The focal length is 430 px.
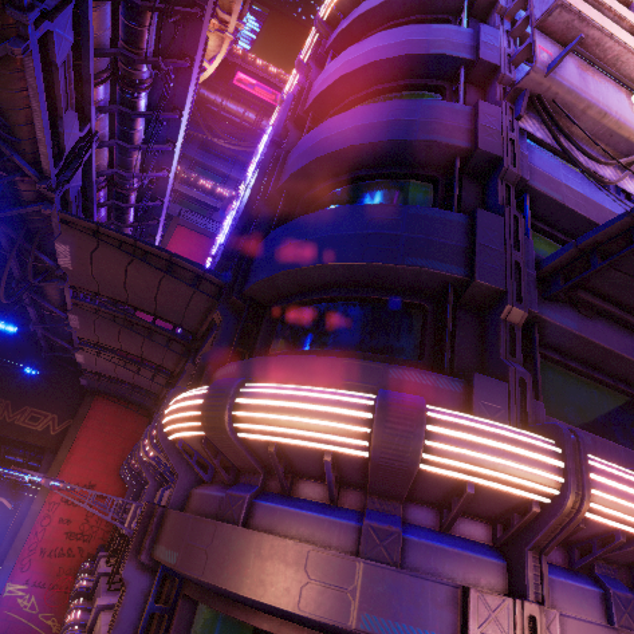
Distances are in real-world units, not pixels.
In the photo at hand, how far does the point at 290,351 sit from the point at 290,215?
393 cm

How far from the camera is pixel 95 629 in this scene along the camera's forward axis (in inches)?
389

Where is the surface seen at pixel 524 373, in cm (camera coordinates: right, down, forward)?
(288, 76, 619)

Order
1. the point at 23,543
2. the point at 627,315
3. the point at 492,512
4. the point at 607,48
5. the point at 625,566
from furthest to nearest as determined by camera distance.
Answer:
the point at 23,543, the point at 607,48, the point at 627,315, the point at 625,566, the point at 492,512

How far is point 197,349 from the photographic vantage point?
13.5 metres

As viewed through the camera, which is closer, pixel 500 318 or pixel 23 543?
pixel 500 318

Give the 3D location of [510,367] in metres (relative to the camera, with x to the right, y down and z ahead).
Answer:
(2.66, 0.68, 6.13)

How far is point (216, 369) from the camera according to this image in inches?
319

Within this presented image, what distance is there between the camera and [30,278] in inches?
553

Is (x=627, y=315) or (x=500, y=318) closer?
(x=500, y=318)

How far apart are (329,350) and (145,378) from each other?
1380cm

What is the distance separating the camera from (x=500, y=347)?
6423 mm

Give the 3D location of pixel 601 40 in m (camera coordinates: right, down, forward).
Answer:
(6.00, -5.86, 8.96)

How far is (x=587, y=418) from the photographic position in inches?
312

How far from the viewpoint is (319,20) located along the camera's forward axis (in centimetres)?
1353

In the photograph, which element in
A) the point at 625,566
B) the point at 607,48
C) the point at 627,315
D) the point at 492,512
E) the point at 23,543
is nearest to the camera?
the point at 492,512

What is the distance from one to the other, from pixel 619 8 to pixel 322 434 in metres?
11.9

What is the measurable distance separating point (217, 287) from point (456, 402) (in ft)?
20.9

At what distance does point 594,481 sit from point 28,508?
28164 millimetres

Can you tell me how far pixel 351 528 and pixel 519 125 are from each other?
8.26m

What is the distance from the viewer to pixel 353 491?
5653mm

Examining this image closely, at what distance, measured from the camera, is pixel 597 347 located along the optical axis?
25.5 feet

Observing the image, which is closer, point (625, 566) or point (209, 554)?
point (209, 554)
